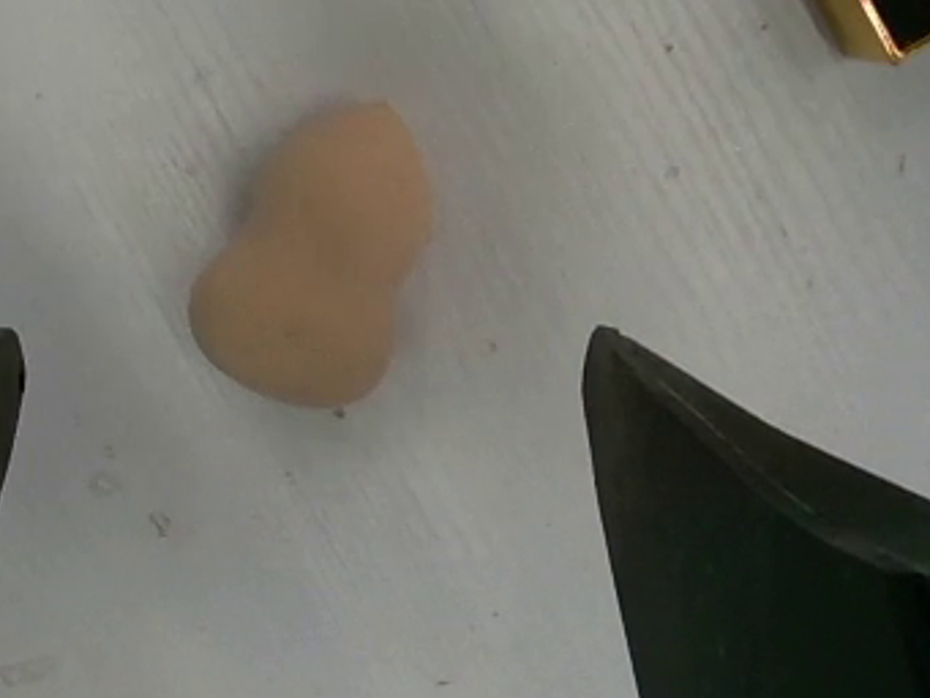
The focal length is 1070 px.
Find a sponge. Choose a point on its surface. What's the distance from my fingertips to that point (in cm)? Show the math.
Where the fingertips would meet: at (299, 353), depth ≈ 14.9 cm
Sponge: at (312, 254), depth ≈ 18.6 cm
Forward = object depth − fingertip depth = 18.6 − 14.9 = 3.7 cm
Right of the fingertips ≈ 0.1 cm
Down from the fingertips ≈ -1.3 cm
Straight-line distance = √(forward² + right² + down²) = √(3.7² + 0.1² + (-1.3)²) = 3.9 cm
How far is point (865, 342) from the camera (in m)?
0.210
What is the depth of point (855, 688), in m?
0.073
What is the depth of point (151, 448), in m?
0.232
